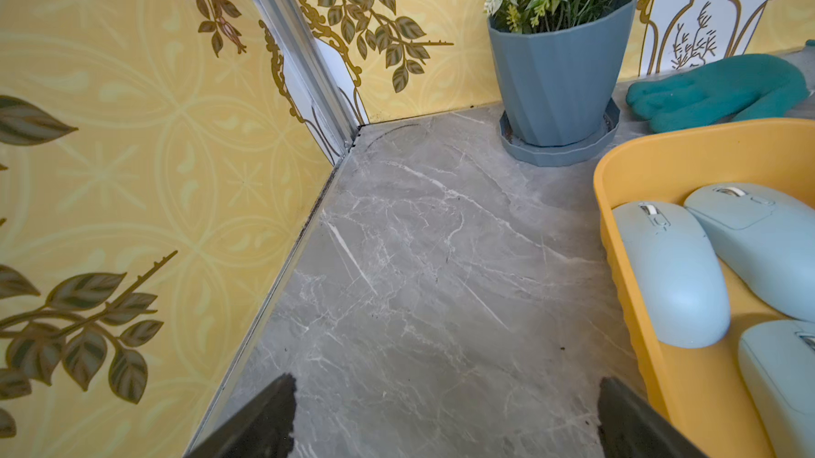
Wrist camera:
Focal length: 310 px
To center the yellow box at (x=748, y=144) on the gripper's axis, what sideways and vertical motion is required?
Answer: 8.7 inches right, 1.4 inches up.
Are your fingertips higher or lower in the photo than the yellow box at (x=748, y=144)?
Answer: Lower.
